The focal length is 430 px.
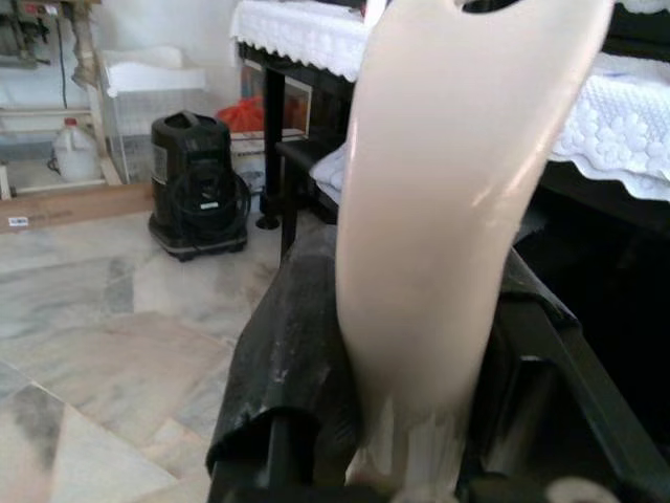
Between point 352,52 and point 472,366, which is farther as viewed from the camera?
point 352,52

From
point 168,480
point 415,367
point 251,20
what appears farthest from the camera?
point 251,20

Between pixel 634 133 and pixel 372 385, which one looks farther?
pixel 634 133

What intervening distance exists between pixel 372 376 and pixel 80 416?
3.423ft

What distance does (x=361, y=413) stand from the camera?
0.205 ft

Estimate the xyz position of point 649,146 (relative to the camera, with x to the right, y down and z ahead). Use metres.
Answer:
(0.384, -0.122, 0.521)

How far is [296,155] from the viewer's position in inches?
40.20

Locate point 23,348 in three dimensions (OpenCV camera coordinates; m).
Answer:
(-0.740, 0.243, 1.001)

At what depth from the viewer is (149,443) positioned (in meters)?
0.858

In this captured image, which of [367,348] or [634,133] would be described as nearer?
[367,348]

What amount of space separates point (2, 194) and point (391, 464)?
1.751 m

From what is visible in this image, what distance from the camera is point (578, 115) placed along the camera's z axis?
0.576 metres

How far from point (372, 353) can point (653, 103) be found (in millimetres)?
623

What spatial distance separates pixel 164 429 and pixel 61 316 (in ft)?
1.489

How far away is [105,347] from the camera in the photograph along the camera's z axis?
40.52 inches

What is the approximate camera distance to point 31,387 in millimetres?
926

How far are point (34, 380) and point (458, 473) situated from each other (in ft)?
3.746

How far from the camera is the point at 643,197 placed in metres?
0.532

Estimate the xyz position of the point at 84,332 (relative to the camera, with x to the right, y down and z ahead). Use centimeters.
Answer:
(-63.1, 21.7, 105.8)

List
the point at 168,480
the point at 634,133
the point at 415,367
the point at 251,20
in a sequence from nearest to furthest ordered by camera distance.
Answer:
the point at 415,367
the point at 634,133
the point at 168,480
the point at 251,20

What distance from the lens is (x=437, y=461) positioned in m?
0.065

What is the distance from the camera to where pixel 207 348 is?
41.83 inches

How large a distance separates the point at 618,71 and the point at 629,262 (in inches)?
14.99
